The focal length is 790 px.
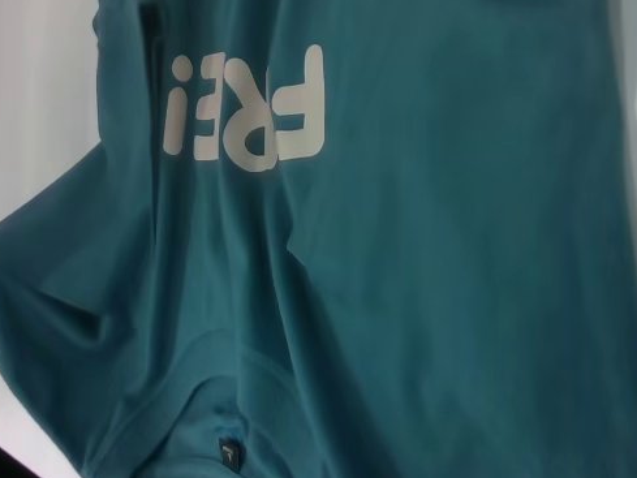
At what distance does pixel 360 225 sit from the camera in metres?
0.31

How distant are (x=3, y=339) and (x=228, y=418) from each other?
0.555 ft

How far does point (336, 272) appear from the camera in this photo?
323 millimetres

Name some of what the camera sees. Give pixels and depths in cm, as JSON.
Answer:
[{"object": "shirt", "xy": [460, 279], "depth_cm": 26.5}]

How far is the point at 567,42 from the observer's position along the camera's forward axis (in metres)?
0.23

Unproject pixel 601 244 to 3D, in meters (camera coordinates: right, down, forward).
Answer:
(0.082, 0.001, 0.226)

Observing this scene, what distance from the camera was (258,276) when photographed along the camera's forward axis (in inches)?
14.36

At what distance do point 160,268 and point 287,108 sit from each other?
0.13 metres

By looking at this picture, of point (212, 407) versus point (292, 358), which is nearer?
point (292, 358)

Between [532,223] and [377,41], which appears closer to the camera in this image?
[532,223]

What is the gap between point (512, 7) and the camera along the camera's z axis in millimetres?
251

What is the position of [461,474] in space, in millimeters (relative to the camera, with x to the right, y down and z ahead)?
(50, 82, 270)

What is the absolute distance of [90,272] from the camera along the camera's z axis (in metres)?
0.47

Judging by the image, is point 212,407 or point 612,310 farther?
point 212,407

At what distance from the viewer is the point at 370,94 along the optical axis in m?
0.31

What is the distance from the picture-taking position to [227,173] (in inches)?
15.03

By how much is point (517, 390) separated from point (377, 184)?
99mm

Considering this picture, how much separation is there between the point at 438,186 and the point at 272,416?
0.462 feet
